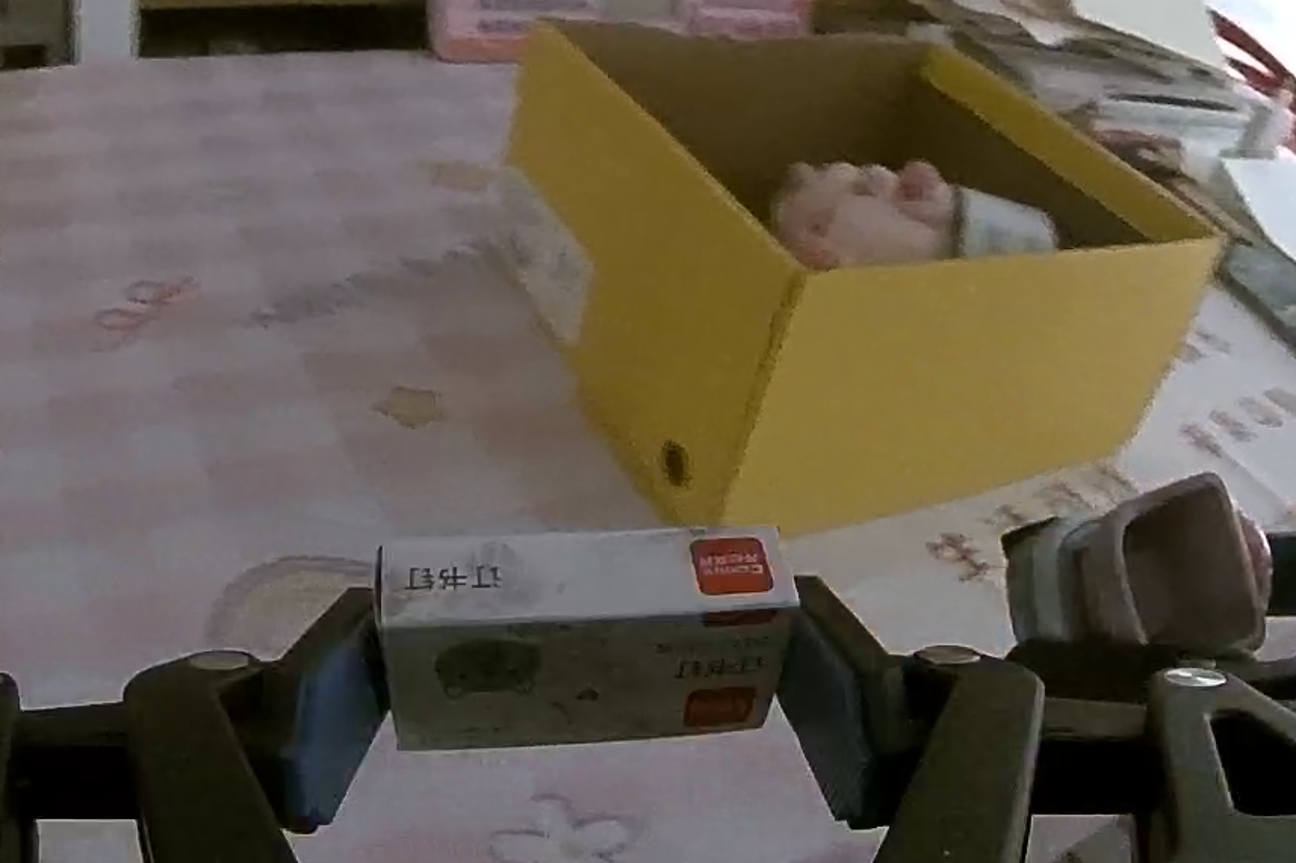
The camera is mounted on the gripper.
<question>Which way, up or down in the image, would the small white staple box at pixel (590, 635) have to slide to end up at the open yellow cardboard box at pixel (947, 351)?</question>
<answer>up</answer>
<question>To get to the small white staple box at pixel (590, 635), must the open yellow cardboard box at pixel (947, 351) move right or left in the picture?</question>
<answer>left</answer>
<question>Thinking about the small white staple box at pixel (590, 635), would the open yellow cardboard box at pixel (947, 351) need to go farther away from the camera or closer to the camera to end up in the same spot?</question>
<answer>closer</answer>
